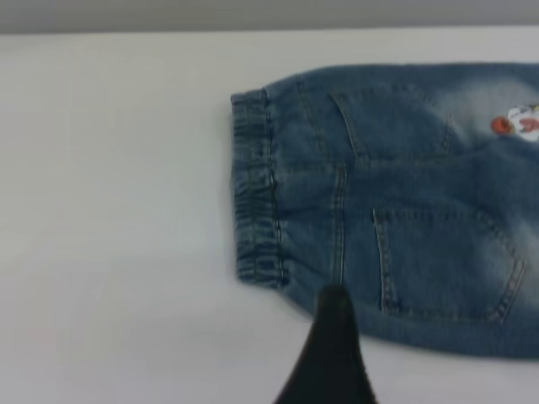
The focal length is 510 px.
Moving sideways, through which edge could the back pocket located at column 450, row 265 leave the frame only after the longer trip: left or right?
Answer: left
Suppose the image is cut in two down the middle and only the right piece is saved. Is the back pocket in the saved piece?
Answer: yes
